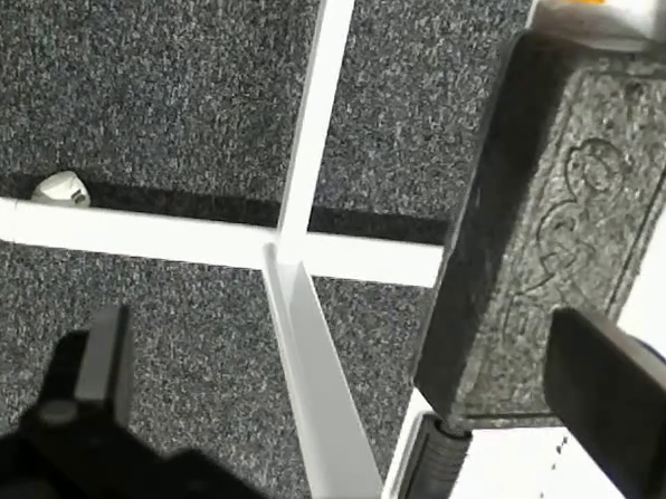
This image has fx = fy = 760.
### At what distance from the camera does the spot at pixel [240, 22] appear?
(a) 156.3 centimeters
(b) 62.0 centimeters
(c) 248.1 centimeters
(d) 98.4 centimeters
d

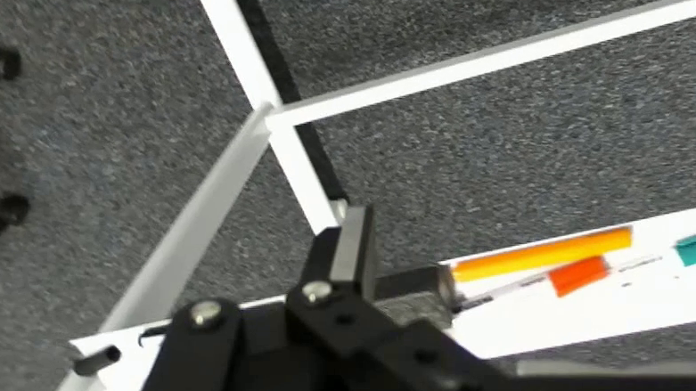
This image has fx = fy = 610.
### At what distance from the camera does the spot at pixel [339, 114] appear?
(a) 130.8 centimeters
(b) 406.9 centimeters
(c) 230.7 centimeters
a

